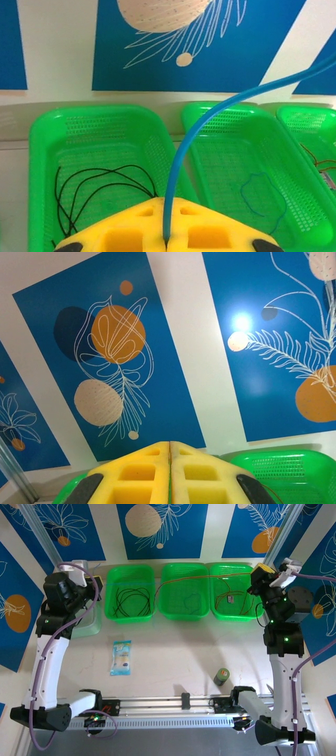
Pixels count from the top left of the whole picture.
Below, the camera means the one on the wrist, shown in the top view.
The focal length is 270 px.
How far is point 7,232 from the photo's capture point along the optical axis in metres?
0.462

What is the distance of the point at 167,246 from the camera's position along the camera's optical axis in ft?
0.213

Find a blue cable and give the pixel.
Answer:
(217, 109)

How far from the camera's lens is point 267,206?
0.620 metres

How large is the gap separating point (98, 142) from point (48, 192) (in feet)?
0.526

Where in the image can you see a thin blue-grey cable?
(261, 196)

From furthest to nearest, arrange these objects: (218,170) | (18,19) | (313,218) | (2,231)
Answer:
(218,170)
(313,218)
(2,231)
(18,19)

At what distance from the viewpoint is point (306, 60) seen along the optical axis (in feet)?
2.222

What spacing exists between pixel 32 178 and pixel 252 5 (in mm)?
508

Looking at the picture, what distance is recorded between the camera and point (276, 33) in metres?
0.590

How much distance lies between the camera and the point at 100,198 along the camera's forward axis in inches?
21.19

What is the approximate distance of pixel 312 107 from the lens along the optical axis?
0.789 metres

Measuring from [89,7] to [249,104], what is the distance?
483 mm

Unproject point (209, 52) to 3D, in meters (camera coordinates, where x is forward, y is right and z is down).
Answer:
(0.582, 0.089, -0.158)

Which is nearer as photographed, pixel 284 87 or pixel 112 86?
pixel 112 86

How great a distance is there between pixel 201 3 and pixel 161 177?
0.347 m

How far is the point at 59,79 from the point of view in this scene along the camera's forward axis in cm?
53.3

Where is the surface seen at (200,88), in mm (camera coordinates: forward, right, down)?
(652, 78, -91)
